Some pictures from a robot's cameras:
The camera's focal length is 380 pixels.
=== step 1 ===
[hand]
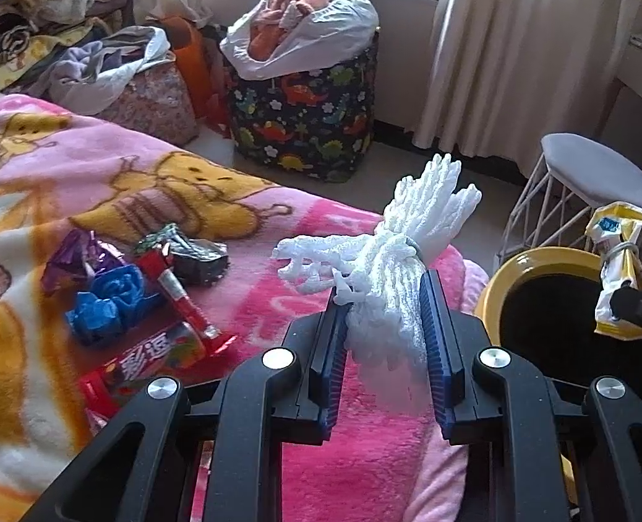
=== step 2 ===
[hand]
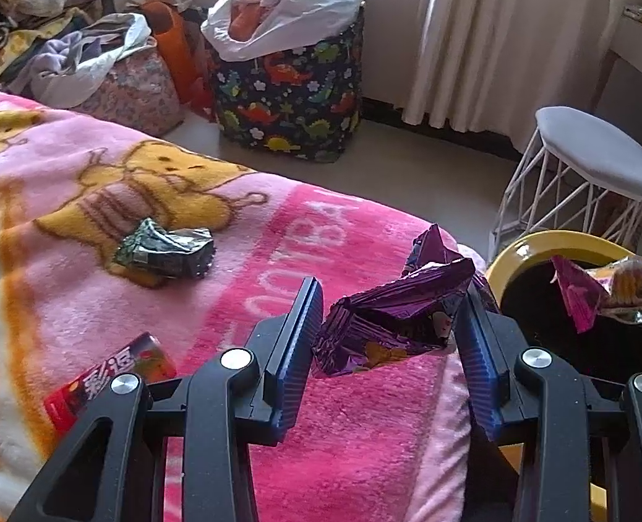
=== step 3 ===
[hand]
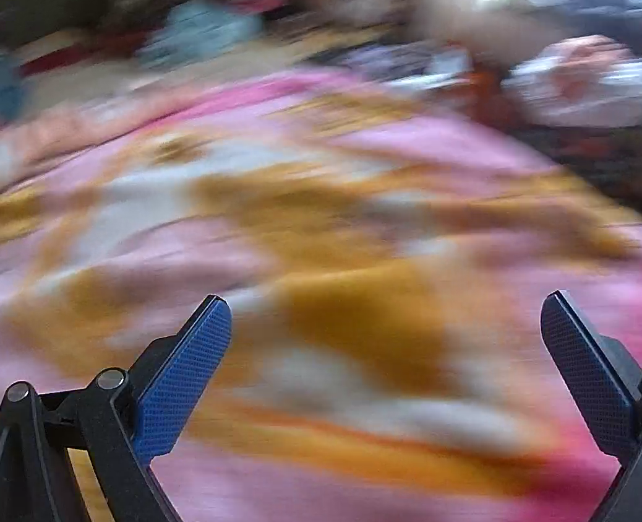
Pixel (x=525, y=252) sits 31.1 centimetres from the camera.
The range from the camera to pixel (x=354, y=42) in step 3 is 148.5 centimetres.
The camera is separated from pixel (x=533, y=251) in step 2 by 28.7 centimetres.
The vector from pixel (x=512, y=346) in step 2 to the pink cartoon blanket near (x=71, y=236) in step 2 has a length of 32.3 centimetres.
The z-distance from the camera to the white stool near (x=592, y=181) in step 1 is 64.7 centimetres.
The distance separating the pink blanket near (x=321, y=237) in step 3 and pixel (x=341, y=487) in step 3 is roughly 21.2 centimetres.
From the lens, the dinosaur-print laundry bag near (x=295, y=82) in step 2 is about 100.7 centimetres away.
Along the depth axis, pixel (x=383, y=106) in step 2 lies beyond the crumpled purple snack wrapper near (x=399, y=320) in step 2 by 126.5 centimetres.
